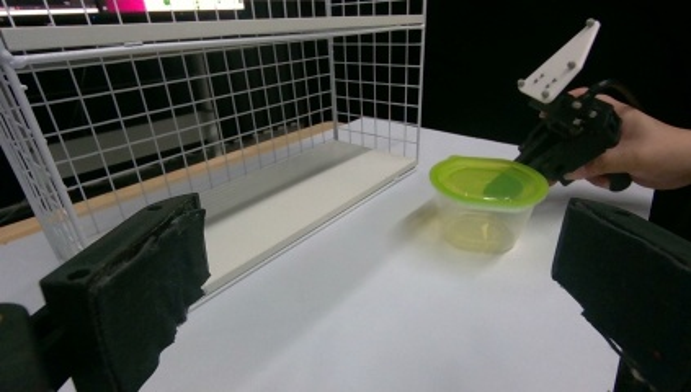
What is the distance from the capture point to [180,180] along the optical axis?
48.7cm

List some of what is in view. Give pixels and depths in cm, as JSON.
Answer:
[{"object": "green lid", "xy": [489, 178], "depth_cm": 36.3}]

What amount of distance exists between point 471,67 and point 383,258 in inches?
23.19

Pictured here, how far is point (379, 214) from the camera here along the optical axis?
401 mm

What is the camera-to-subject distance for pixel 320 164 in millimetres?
497

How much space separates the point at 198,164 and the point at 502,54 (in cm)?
61.2

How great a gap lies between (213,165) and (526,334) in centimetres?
45.0

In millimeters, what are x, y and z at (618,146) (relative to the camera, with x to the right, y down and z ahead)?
(263, -48, 339)

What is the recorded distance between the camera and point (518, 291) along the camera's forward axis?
11.22 inches

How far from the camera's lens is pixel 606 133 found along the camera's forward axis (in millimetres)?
317

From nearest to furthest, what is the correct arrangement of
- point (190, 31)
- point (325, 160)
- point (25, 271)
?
point (190, 31)
point (25, 271)
point (325, 160)

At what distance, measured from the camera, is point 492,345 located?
0.240m

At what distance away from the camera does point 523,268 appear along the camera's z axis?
1.015ft

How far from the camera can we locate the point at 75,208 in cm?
42.3

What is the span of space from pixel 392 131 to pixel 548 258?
40.4cm

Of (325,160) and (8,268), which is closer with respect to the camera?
(8,268)

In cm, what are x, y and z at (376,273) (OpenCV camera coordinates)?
(2.7, 6.8, 31.0)
